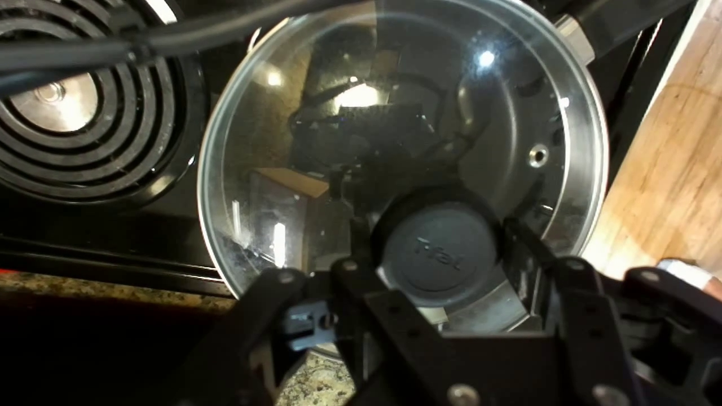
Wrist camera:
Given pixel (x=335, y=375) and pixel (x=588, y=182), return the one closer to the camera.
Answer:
Pixel (x=588, y=182)
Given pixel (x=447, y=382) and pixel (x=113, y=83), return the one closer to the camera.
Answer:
Pixel (x=447, y=382)
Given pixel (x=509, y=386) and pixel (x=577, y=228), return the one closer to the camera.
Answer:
Pixel (x=509, y=386)
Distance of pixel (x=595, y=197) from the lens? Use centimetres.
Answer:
19.6 centimetres
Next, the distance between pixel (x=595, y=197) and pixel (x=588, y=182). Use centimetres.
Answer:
0.8 centimetres
